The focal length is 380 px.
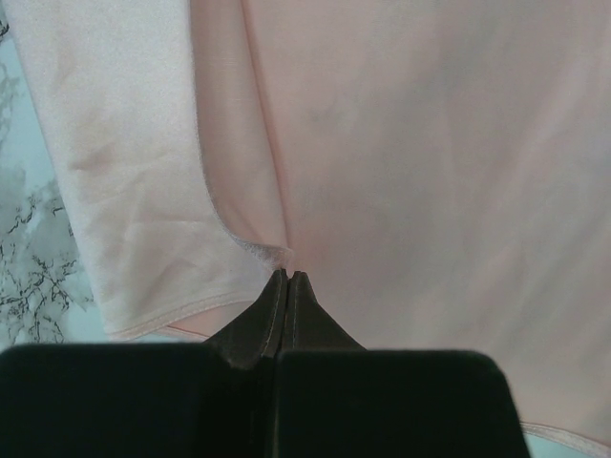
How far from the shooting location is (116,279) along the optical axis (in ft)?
0.680

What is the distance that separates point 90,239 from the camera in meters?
0.202

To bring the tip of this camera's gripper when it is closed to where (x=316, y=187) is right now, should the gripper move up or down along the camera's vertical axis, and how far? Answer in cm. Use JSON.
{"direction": "up", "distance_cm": 4.0}

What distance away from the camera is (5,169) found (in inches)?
7.99

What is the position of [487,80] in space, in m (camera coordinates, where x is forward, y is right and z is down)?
(0.148, 0.072, -0.061)

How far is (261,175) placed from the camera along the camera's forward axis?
0.173 metres

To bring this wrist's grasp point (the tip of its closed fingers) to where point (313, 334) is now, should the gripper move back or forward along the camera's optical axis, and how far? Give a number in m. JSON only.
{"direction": "back", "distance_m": 0.065}

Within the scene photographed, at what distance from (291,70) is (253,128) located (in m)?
0.030

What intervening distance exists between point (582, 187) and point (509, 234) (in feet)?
0.112

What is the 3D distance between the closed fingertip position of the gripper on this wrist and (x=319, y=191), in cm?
4.9

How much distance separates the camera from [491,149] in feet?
0.516

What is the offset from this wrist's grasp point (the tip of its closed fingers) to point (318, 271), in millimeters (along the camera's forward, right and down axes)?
(44, 12, 1)

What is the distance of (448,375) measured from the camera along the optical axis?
31mm

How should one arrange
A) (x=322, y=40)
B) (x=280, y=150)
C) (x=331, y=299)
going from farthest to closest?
(x=331, y=299), (x=280, y=150), (x=322, y=40)

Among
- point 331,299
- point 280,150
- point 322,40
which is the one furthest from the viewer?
point 331,299

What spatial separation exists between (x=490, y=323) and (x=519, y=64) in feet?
0.394

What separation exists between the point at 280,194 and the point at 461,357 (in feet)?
0.504

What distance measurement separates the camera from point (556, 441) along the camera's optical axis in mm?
205

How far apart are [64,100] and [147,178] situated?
0.053 meters

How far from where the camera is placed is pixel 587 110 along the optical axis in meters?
0.146

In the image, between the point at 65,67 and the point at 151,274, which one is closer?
the point at 65,67

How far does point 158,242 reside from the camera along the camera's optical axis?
7.70 inches

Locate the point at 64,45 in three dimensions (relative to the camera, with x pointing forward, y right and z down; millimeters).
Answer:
(169, -111, -86)

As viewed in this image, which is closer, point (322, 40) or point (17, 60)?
point (322, 40)

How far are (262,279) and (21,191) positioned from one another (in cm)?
14.4

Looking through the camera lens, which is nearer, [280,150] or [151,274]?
[280,150]

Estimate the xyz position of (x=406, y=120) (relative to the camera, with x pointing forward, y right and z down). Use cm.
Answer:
(15.9, 4.2, -4.8)
